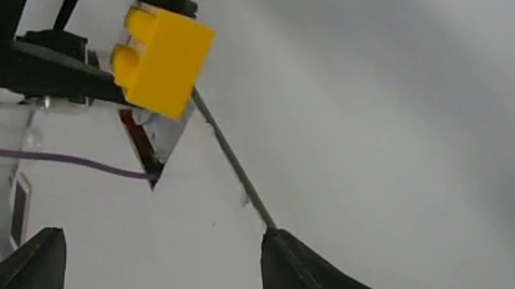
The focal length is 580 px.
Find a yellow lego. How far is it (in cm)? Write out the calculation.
Position in the image: (157, 66)
Opposite edges: (140, 106), (175, 13)
Size in pixels = sqrt((175 - 140)**2 + (106 - 13)**2) = 99 px
Actual size ~ 3.2 cm
Depth = focal length * actual size / size in pixels = 580 * 3.2 / 99 = 18.7 cm
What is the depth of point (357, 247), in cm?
42.5
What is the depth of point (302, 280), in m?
0.104
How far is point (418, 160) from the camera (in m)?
0.380
